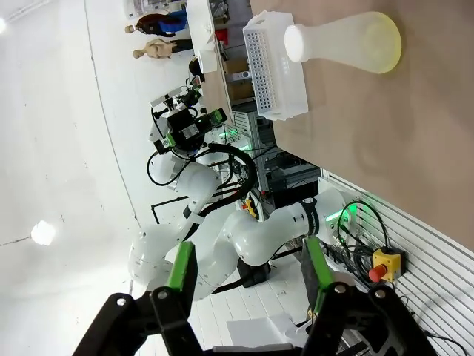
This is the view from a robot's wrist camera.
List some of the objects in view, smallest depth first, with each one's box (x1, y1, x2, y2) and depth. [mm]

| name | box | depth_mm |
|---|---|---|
| translucent plastic bottle | [284, 12, 401, 73] | 307 |
| white plastic basket | [243, 11, 308, 120] | 797 |

